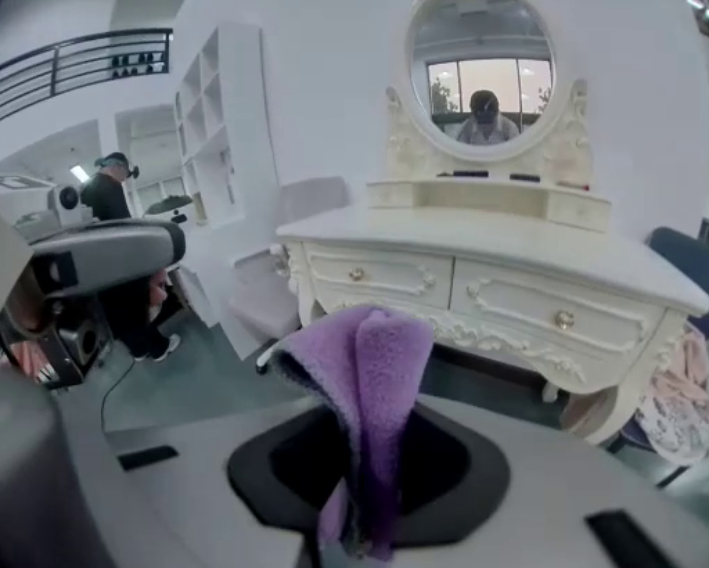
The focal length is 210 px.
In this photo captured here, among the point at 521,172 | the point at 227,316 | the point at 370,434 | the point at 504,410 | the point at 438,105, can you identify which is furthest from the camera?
the point at 227,316

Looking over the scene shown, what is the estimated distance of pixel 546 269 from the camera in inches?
9.44

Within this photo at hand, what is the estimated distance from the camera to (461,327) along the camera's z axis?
0.386 metres

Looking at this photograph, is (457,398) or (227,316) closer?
(457,398)

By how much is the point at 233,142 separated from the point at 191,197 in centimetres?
104.4

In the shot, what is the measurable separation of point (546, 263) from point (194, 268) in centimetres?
124.4

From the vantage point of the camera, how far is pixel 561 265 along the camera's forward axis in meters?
0.219

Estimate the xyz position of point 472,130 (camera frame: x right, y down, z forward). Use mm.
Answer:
(359, -486, 512)

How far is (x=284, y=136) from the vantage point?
0.976 meters

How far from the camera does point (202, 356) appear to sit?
4.107ft

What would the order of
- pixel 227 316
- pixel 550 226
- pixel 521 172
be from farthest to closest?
pixel 227 316 > pixel 521 172 > pixel 550 226

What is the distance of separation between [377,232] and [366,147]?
21.27 inches

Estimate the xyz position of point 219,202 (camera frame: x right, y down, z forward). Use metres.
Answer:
(-1.096, -0.655, 1.500)

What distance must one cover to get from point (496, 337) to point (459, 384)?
679mm

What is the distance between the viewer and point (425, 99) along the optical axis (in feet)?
1.765

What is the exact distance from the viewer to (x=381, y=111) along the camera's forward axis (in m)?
0.636

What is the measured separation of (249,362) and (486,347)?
1.258 meters

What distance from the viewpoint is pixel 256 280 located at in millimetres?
1101

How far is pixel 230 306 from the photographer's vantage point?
0.943 m

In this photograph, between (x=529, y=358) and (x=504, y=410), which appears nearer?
(x=529, y=358)

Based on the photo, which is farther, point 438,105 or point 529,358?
point 438,105

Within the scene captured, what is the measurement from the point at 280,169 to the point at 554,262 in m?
1.290

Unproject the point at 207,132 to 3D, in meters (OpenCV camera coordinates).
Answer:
(-0.902, -0.911, 0.976)
